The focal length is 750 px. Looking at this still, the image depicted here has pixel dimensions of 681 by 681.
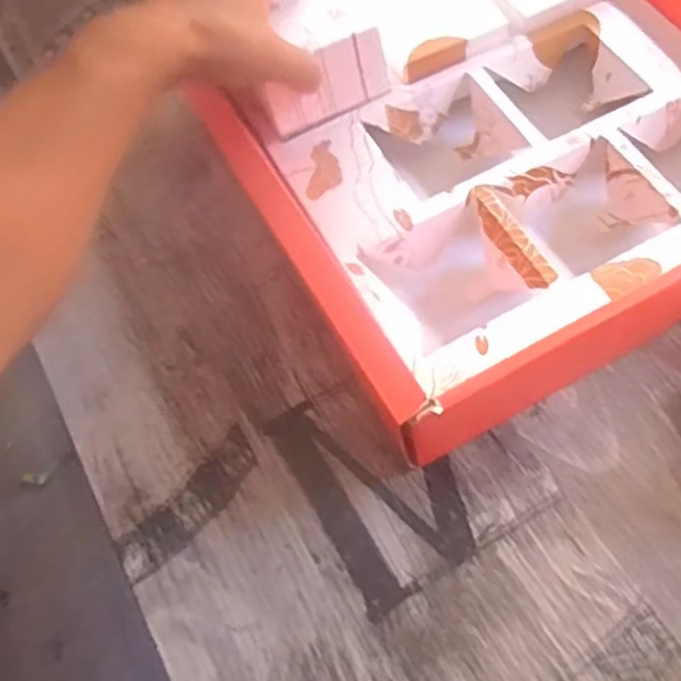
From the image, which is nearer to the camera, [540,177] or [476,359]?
[476,359]

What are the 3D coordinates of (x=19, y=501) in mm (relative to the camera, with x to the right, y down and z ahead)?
(-523, 268, 1301)

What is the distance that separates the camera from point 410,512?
16.52 inches

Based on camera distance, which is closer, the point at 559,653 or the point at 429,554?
the point at 559,653

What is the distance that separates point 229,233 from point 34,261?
202mm

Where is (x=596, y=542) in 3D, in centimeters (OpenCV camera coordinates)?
(14.1, 11.1, 39.3)

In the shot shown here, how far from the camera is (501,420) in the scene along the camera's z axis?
43.6 centimetres

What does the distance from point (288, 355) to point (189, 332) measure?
71 mm

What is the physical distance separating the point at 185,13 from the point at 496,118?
0.713 ft

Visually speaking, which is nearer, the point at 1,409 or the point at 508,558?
the point at 508,558

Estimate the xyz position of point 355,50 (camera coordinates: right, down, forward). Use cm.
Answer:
(1.2, -19.3, 50.2)

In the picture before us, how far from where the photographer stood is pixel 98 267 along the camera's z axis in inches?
21.31

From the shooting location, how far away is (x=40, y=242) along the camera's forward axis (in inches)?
14.23

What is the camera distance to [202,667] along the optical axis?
0.397m

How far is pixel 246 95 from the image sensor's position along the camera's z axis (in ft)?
1.656

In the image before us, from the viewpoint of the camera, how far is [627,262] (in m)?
0.431

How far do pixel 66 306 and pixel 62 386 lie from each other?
55 millimetres

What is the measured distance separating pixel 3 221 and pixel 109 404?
176 mm

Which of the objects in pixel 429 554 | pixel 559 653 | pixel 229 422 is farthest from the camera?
pixel 229 422

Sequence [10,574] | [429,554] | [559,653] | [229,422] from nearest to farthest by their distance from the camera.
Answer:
[559,653] < [429,554] < [229,422] < [10,574]

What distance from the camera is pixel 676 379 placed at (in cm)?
42.9

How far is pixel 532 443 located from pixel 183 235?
291 millimetres

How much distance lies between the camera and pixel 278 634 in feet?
1.308
